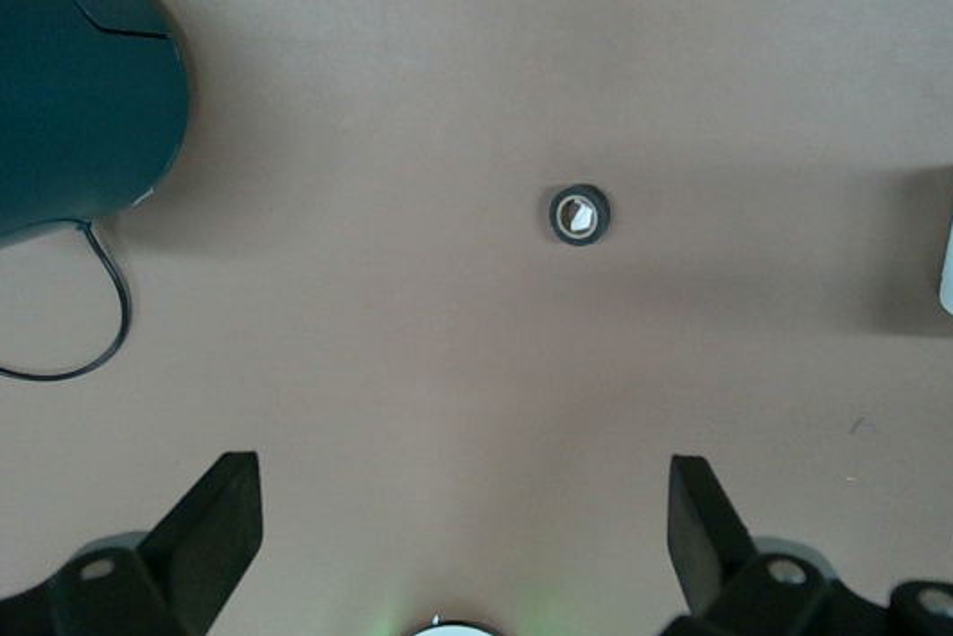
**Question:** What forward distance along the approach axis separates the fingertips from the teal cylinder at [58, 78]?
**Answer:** Around 28.3cm to go.

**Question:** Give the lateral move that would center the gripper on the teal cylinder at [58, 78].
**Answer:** 27.3cm to the left, more or less.

